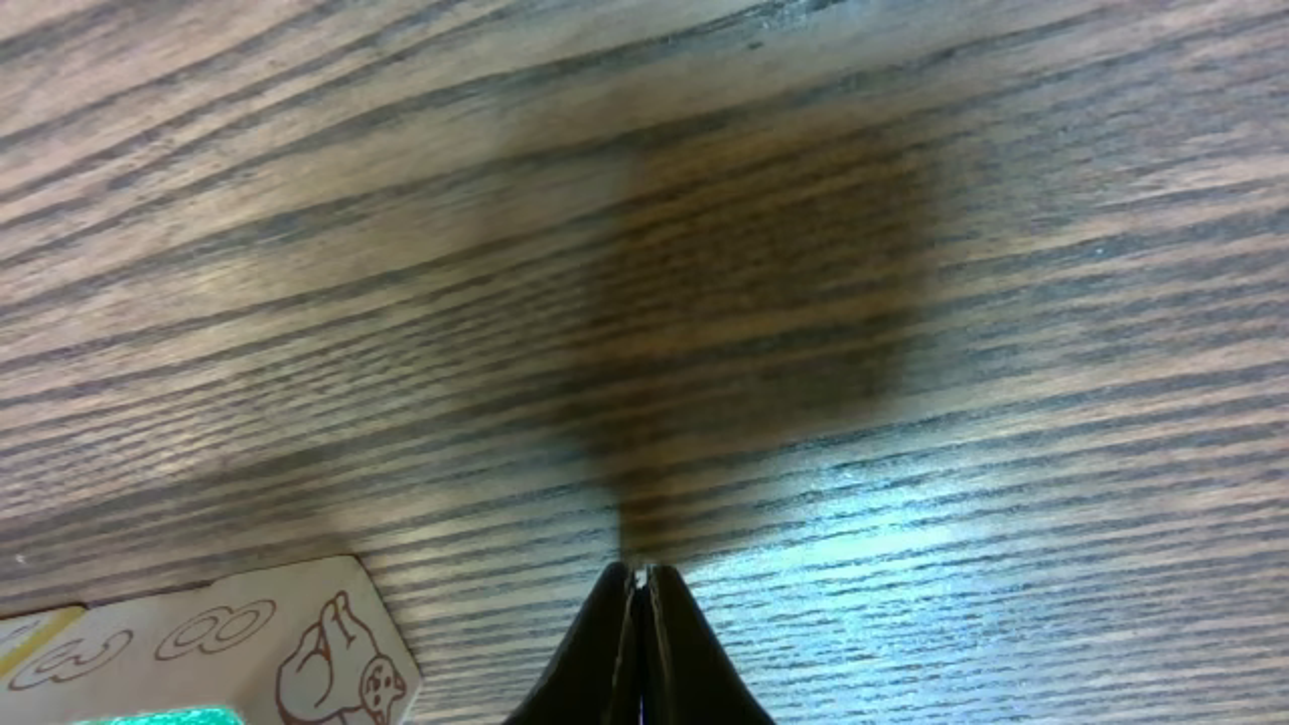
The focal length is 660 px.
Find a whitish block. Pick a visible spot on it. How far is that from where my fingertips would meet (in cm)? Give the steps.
Where the fingertips would meet: pixel (637, 599), depth ≈ 9.5 cm
Whitish block: pixel (266, 647), depth ≈ 9.1 cm
Forward = object depth - fingertip depth = 9.1 - 9.5 = -0.4 cm
Right of the fingertips ≈ -5.2 cm
Down from the fingertips ≈ 0.5 cm
Distance = √(forward² + right² + down²) = √((-0.4)² + (-5.2)² + 0.5²) = 5.2 cm
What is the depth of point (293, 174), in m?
0.09
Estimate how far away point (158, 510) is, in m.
0.11
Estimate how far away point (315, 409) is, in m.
0.10
